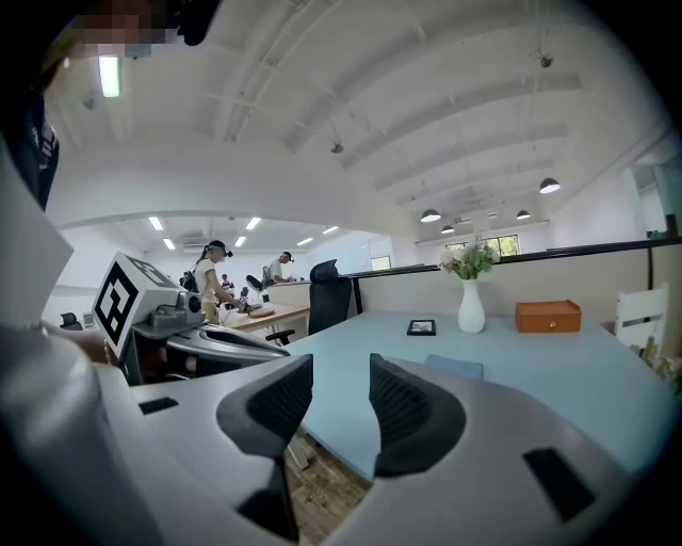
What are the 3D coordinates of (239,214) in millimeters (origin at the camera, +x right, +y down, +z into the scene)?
(-1549, -959, 2161)

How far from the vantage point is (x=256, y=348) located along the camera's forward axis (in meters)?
0.122

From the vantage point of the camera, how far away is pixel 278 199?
252.4 cm

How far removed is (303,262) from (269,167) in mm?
3648

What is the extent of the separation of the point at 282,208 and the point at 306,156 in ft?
4.487

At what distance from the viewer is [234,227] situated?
4.374 meters

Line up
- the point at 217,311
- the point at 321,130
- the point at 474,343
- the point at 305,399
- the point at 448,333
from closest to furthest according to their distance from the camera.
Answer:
the point at 305,399
the point at 474,343
the point at 448,333
the point at 217,311
the point at 321,130

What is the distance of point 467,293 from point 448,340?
186 mm

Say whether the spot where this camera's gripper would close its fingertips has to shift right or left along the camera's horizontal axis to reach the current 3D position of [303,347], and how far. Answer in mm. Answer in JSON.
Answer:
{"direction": "left", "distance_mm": 146}

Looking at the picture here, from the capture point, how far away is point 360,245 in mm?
6186

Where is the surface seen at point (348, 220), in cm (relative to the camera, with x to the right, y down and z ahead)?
(21.4, -135.1, 370.4)

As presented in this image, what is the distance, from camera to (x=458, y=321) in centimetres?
53.2

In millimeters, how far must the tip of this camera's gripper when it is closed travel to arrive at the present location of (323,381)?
377

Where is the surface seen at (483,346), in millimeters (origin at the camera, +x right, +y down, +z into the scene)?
(451, 217, 386)

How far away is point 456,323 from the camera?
59.8cm

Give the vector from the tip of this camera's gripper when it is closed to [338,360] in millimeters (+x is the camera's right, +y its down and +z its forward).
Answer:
(2, 224, 392)

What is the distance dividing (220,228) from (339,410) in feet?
18.929

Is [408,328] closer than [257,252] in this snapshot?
Yes

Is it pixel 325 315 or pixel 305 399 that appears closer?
pixel 305 399

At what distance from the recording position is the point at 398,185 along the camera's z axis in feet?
13.548

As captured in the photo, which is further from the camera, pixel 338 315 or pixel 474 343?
pixel 338 315

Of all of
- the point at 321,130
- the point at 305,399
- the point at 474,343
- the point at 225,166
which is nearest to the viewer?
the point at 305,399

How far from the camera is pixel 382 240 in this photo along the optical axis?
5.756m

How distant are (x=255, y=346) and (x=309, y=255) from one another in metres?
5.850

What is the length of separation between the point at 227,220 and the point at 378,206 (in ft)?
14.474

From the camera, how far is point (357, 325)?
819 millimetres

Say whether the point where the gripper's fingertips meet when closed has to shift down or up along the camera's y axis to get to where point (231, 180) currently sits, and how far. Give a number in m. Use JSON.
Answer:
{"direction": "up", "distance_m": 1.509}
